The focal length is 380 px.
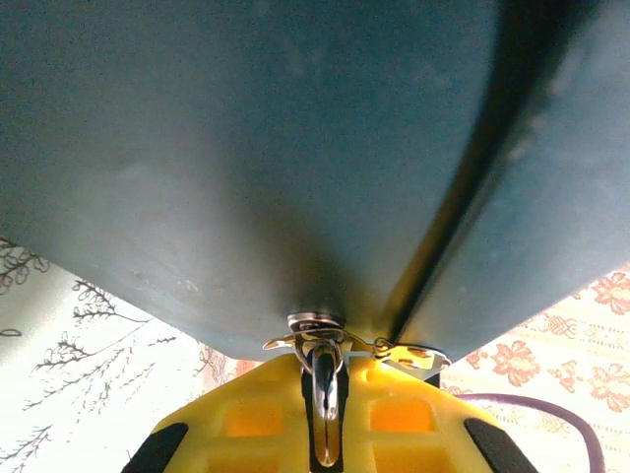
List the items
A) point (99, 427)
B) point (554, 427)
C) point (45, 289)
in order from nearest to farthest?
point (45, 289)
point (99, 427)
point (554, 427)

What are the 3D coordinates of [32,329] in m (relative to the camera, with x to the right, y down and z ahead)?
(-0.062, 0.020, 0.082)

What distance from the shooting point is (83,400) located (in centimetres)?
10.2

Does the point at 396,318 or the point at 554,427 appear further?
the point at 554,427

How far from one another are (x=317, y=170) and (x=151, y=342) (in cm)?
11.3

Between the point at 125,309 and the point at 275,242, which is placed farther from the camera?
the point at 125,309

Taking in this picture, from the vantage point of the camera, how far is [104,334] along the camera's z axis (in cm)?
10.5

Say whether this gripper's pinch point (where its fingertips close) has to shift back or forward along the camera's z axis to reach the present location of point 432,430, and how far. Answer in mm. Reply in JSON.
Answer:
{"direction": "back", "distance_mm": 30}

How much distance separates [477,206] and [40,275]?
0.087 meters

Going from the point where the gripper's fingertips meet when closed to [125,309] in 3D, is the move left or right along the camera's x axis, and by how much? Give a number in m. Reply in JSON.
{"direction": "left", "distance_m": 0.058}

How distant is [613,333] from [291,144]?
0.717 meters

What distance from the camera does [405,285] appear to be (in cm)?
6.1

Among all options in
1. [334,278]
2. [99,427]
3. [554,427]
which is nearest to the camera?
[334,278]

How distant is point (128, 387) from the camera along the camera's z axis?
0.398 ft

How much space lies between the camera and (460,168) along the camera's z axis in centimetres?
3.8

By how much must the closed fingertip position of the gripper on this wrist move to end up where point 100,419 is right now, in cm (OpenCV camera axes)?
(-6.5, 1.9, 1.7)

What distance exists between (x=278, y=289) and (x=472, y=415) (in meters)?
0.040

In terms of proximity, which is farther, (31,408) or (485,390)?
(485,390)

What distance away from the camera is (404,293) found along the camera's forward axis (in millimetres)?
63

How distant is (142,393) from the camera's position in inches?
5.10

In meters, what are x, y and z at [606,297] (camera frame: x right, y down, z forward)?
(0.450, 0.093, 0.591)

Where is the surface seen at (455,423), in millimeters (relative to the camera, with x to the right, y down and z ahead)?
(23, 31, 63)

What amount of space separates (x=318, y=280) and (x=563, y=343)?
2.145 feet

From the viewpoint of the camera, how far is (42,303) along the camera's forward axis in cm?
8.4

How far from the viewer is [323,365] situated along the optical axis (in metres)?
0.072

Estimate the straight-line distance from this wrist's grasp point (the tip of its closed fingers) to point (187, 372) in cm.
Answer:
9.0

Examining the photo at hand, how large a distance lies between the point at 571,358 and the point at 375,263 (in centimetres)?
65.9
